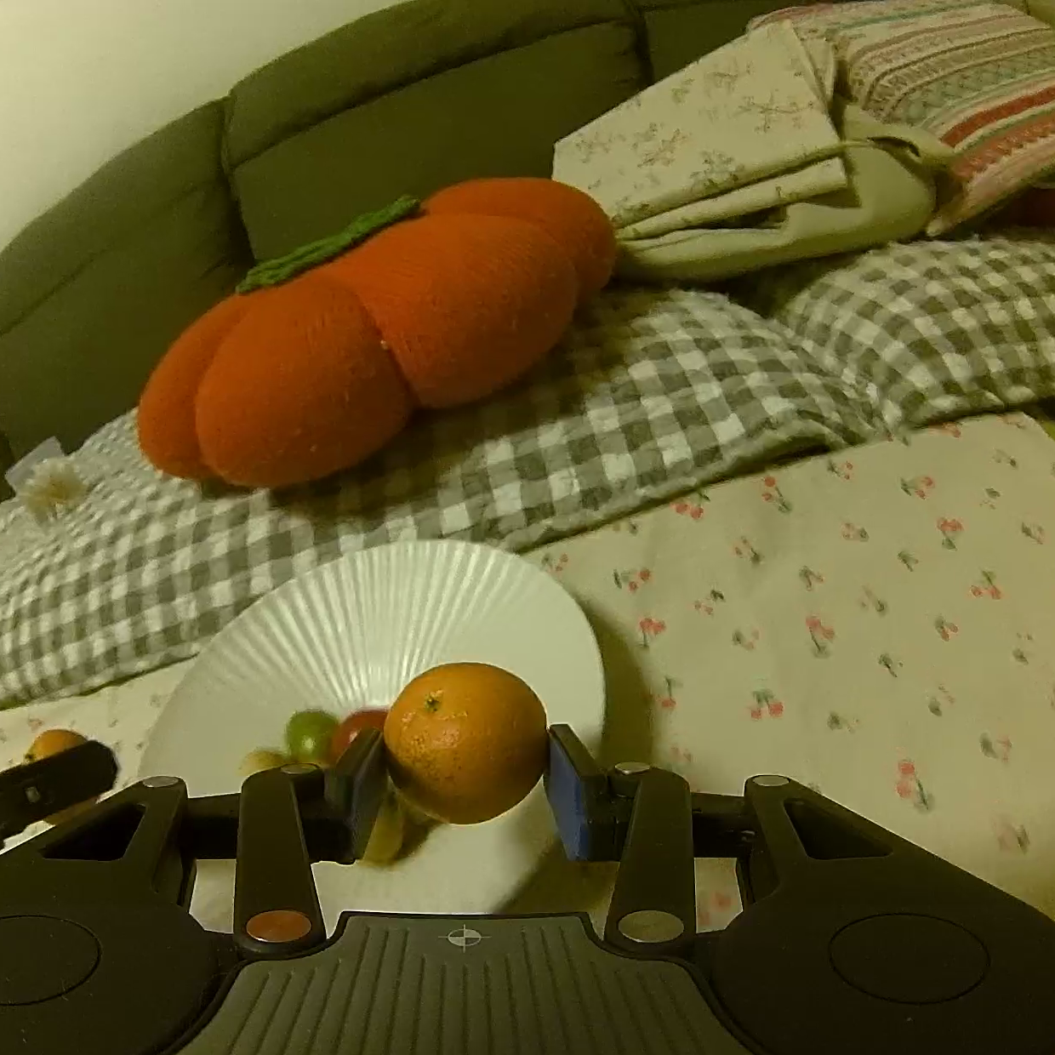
If this photo were cut into a left photo and a right photo, which one, right or left, would the white fluted paper plate at 335,643 mostly fit into?
Left
If a radar at the camera scanned the scene, which of the green fruit at 311,727 or the bigger orange at 467,727 would give the longer echo delay?
The green fruit
If the camera's near clipping plane were pushed steadily outward, which of the bigger orange at 467,727 or the green fruit at 311,727 would get clipped first?
The bigger orange
